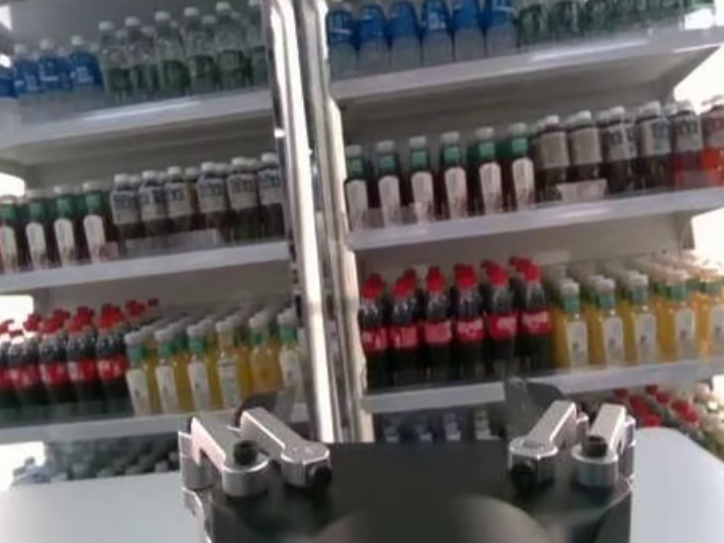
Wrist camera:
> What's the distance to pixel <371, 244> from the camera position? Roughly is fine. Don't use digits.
Forty-five inches
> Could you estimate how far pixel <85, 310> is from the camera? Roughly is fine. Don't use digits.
Fifty-six inches
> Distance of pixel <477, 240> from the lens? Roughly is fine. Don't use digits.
Fifty-seven inches
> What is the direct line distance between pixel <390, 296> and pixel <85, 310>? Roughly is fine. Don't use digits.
Thirty-two inches
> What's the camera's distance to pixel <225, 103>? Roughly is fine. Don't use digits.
Forty-eight inches
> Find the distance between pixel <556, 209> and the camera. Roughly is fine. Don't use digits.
Forty-three inches
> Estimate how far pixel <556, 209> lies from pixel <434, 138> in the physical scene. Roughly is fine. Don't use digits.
Twelve inches
